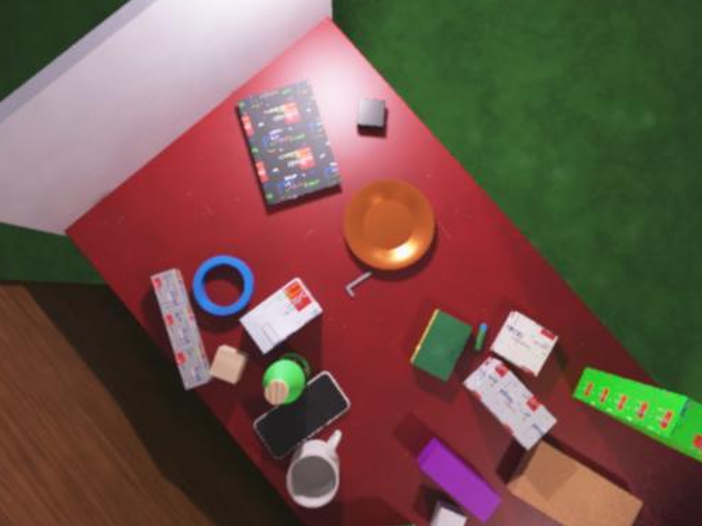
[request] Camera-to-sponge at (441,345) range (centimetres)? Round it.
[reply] 102 cm
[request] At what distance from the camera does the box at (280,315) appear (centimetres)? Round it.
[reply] 97 cm
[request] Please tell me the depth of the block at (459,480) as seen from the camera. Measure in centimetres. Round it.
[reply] 98 cm
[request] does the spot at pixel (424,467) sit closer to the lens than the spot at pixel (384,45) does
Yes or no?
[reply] yes
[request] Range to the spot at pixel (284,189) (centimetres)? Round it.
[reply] 104 cm
